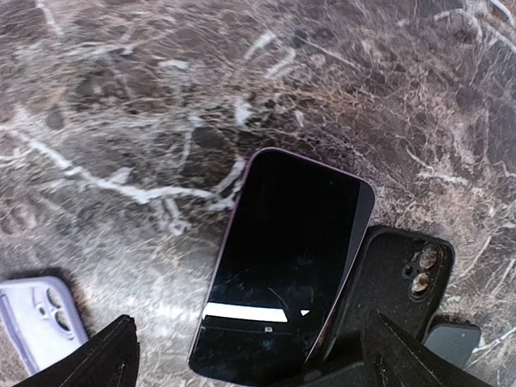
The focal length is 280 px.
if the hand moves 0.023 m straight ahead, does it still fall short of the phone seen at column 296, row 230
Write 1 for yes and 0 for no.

1

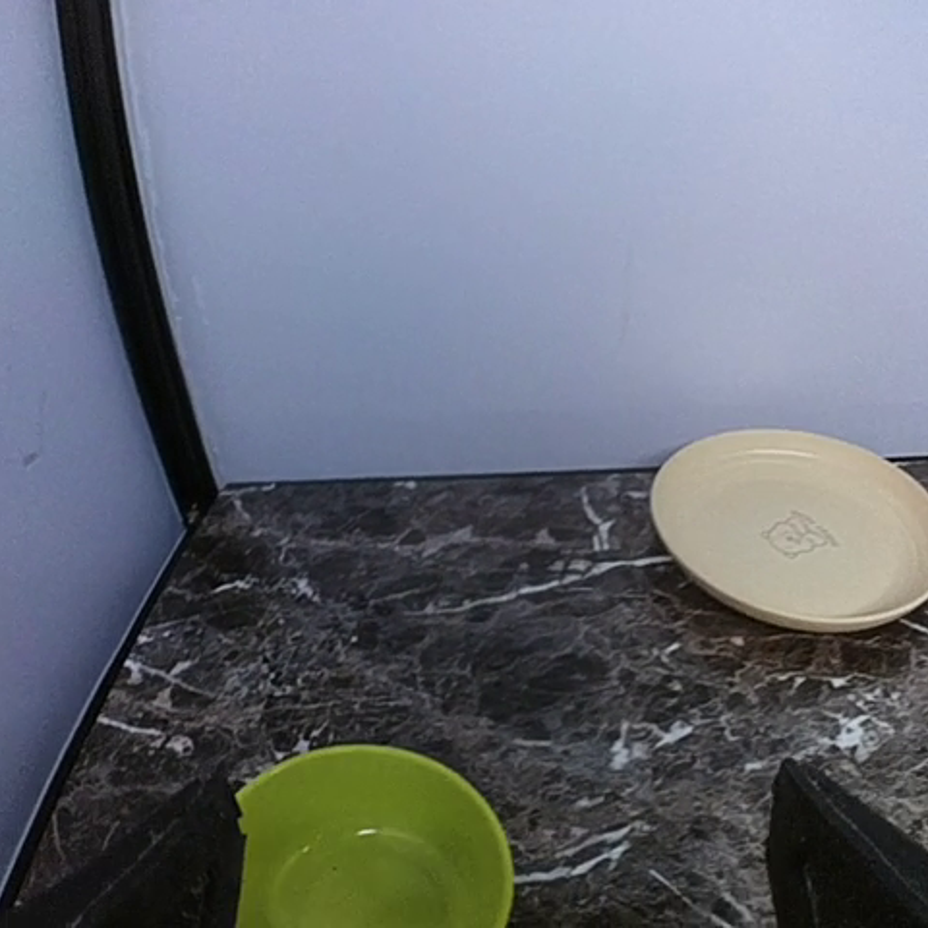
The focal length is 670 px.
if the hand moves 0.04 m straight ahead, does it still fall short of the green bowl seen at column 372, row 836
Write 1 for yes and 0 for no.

1

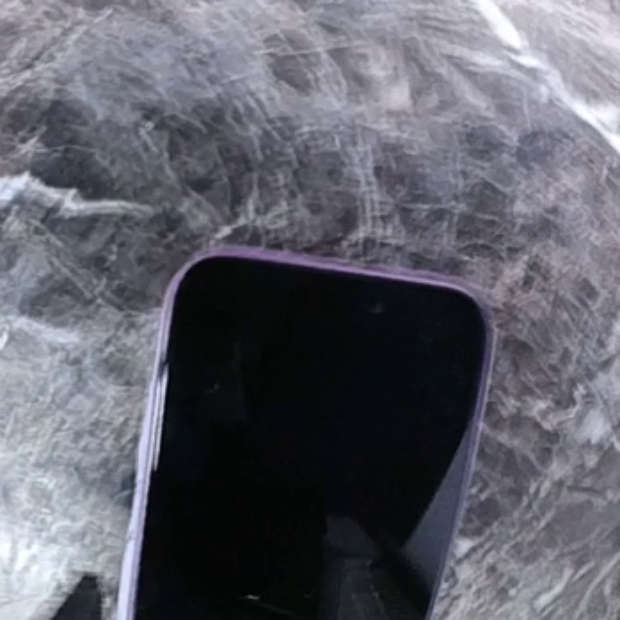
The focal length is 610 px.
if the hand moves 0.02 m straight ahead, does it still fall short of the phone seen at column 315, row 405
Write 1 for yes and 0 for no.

1

